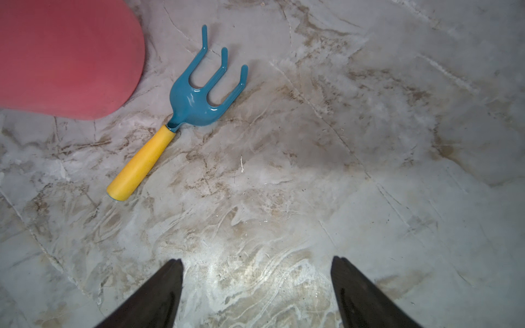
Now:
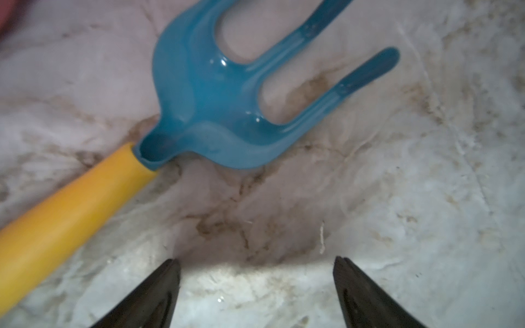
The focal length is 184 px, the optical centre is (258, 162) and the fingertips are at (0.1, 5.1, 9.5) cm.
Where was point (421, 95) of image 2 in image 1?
[288, 90]
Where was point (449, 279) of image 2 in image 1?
[328, 195]
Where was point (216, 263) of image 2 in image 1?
[193, 174]
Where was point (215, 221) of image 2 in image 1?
[193, 154]
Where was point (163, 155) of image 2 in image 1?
[175, 126]
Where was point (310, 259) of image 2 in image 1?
[236, 175]
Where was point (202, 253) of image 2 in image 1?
[188, 168]
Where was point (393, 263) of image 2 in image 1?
[284, 181]
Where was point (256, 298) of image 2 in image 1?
[211, 193]
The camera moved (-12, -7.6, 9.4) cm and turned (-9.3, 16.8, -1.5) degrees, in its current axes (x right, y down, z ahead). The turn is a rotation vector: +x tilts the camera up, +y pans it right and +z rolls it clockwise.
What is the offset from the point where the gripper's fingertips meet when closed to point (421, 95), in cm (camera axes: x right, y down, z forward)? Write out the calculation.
Match in image 1: (288, 90)
Lens distortion: small
Without the rotation = (288, 90) rotated by (9.3, -16.8, 1.5) degrees = (236, 54)
Parallax in x = 236 − 421 = -185 px
Pixels from centre = 236 − 258 = -22 px
Depth = (focal length × move right − pixels from centre × move ahead) ÷ parallax = (184 × (-12) − (-22) × 9.4) ÷ (-185) = (-2208 − (-206.8)) ÷ (-185) = -2001.2 ÷ (-185) = 10.8 cm
Right of the camera ≈ 9.6 cm
Down from the camera ≈ -3.7 cm
Offset = (right, down, depth) − fingertips = (9.6, -3.7, 10.8) − (0.1, 5.1, 9.5) = (9.5, -8.8, 1.3) cm
Between the fingers? no
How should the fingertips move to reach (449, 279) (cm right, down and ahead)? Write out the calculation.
Match in image 1: (328, 195)
Lens distortion: small
Without the rotation = (328, 195) rotated by (9.3, -16.8, 1.5) degrees = (270, 164)
Parallax in x = 270 − 449 = -179 px
Pixels from centre = 270 − 258 = 12 px
Depth = (focal length × move right − pixels from centre × move ahead) ÷ parallax = (184 × (-12) − 12 × 9.4) ÷ (-179) = (-2208 − 112.8) ÷ (-179) = -2320.8 ÷ (-179) = 13.0 cm
Right of the camera ≈ 13.5 cm
Down from the camera ≈ 7.7 cm
Offset = (right, down, depth) − fingertips = (13.5, 7.7, 13.0) − (0.1, 5.1, 9.5) = (13.4, 2.6, 3.5) cm
Between the fingers? no
